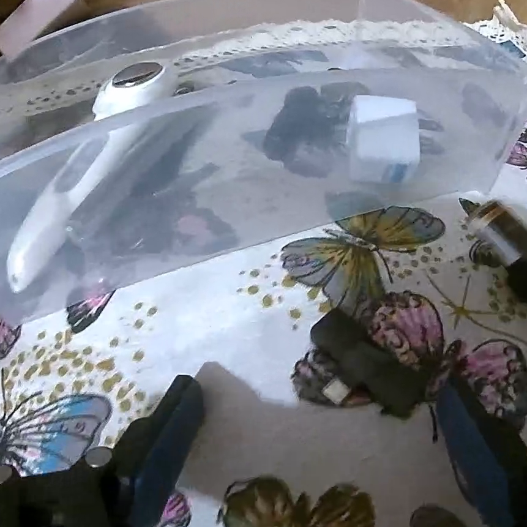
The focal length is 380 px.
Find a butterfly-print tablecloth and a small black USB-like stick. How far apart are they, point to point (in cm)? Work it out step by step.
Butterfly-print tablecloth: at (260, 439), depth ~ 11.0 cm
Small black USB-like stick: at (364, 366), depth ~ 12.4 cm
Difference in the image plane ~ 4.0 cm
Depth difference = 12.4 - 11.0 = 1.4 cm
Distance = sqrt(difference in the image plane**2 + depth difference**2) = sqrt(4.0**2 + 1.4**2) = 4.2 cm
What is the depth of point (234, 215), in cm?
13.3
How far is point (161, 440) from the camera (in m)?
0.080
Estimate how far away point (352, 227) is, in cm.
16.2
